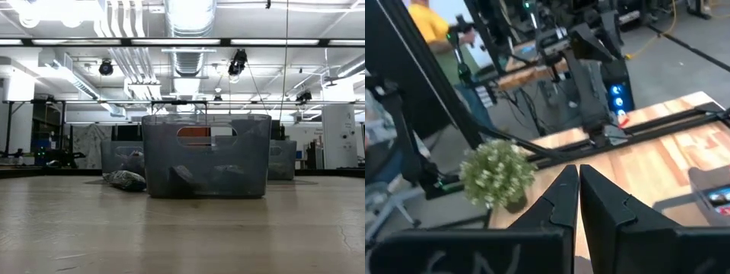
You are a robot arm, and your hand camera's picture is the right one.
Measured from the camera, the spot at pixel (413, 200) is 96 inches away.
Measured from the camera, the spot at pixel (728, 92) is 83 inches away.
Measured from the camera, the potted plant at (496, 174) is 23 inches away.
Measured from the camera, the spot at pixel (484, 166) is 23 inches away.
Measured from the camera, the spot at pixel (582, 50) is 16 inches away.
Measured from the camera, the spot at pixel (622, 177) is 26 inches away.
